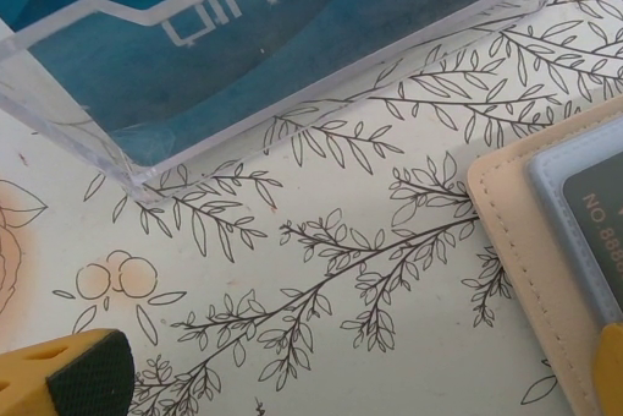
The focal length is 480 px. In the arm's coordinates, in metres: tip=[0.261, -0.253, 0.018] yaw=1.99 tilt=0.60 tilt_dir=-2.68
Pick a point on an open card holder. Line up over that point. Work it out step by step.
Open card holder: at (516, 233)
Going straight down, the gripper lands at: (363, 340)
Gap right in the image ≈ 0.034 m
Gap up in the image ≈ 0.023 m
Image right, in the arm's axes = (cos(yaw), sin(yaw)) = (cos(1.99), sin(1.99)) = (-0.407, 0.913)
Image up, in the arm's axes = (-sin(yaw), cos(yaw)) = (-0.913, -0.407)
Move = gap right · image right + gap up · image up = 0.034 · (-0.407, 0.913) + 0.023 · (-0.913, -0.407) = (-0.035, 0.022) m
Target = tip + move = (0.261, -0.253) + (-0.035, 0.022) = (0.226, -0.231) m
Length of the move = √((-0.035)² + 0.022²) = 0.041 m
Lined up before the move (within 0.02 m)? 0.041 ≥ 0.02, so no
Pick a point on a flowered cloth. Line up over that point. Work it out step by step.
Flowered cloth: at (332, 282)
Going straight down, the gripper lands at: (363, 340)
Gap right in the image ≈ -0.006 m
Gap up in the image ≈ 0.013 m
Image right, in the arm's axes = (cos(yaw), sin(yaw)) = (cos(1.99), sin(1.99)) = (-0.407, 0.913)
Image up, in the arm's axes = (-sin(yaw), cos(yaw)) = (-0.913, -0.407)
Move = gap right · image right + gap up · image up = -0.006 · (-0.407, 0.913) + 0.013 · (-0.913, -0.407) = (-0.009, -0.011) m
Target = tip + move = (0.261, -0.253) + (-0.009, -0.011) = (0.252, -0.264) m
Length of the move = √((-0.009)² + (-0.011)²) = 0.014 m
Lined up before the move (within 0.02 m)? 0.014 < 0.02, so yes
